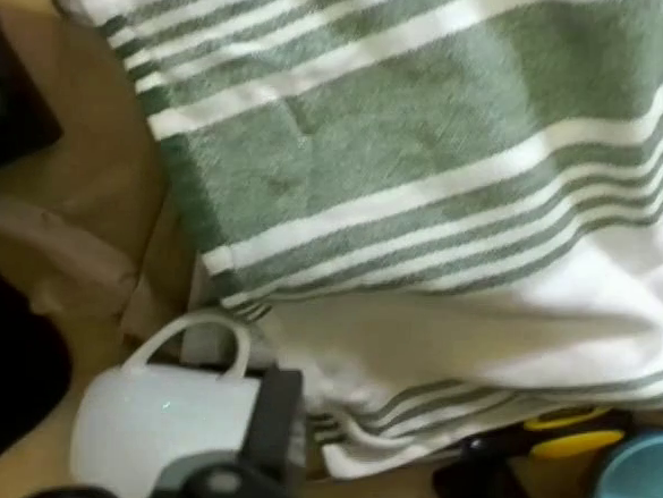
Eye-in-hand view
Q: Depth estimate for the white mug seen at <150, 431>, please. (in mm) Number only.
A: 402
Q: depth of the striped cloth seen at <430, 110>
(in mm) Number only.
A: 384
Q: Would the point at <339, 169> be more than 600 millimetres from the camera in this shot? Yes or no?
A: no
